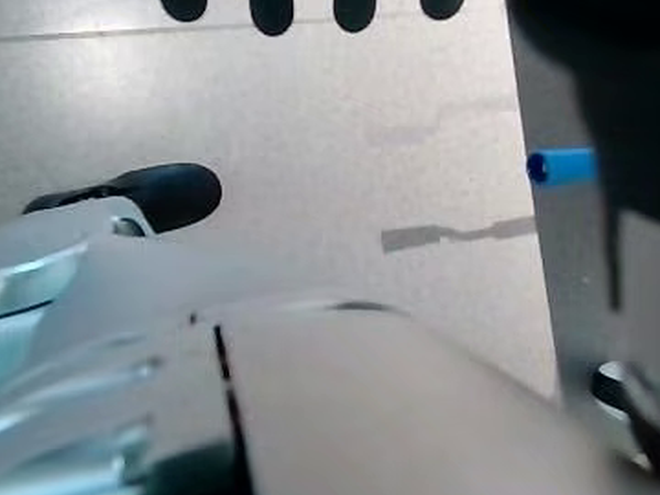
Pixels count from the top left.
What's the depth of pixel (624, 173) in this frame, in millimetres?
61 mm.
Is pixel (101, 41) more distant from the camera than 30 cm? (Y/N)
Y
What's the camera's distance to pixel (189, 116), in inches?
Roughly 24.4 in from the viewpoint.
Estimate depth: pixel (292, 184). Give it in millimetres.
Its depth is about 669 mm.
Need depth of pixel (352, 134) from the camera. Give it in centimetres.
The camera is 69.9 cm from pixel (352, 134).
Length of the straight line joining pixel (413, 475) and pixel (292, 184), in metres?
Looks like 0.601 m.
